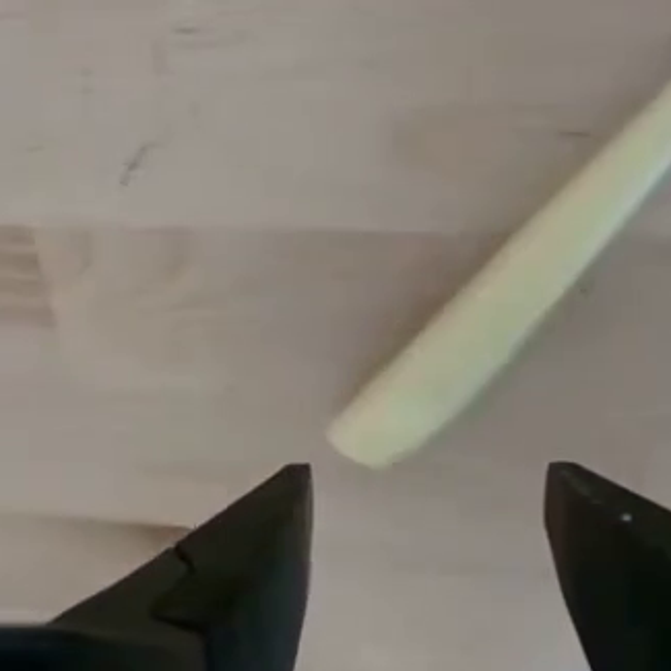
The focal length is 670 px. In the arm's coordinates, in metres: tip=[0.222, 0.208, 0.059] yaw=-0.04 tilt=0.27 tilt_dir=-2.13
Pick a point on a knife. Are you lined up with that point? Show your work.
Knife: pixel (486, 331)
Where the gripper would land: (441, 334)
Error right in the picture ≈ 0.010 m
Error up in the picture ≈ 0.001 m
Picture right, in the arm's axes = (cos(yaw), sin(yaw)) = (cos(-0.04), sin(-0.04)) = (0.999, -0.040)
Picture up, in the arm's axes = (-sin(yaw), cos(yaw)) = (0.040, 0.999)
Move = error right × picture right + error up × picture up = 0.010 × (0.999, -0.040) + 0.001 × (0.040, 0.999) = (0.010, 0.001) m
Goal = tip + move = (0.222, 0.208) + (0.010, 0.001) = (0.232, 0.209) m
Distance to move = √(0.010² + 0.001²) = 0.010 m
Lined up (within 0.02 m)? 0.010 < 0.02, so yes
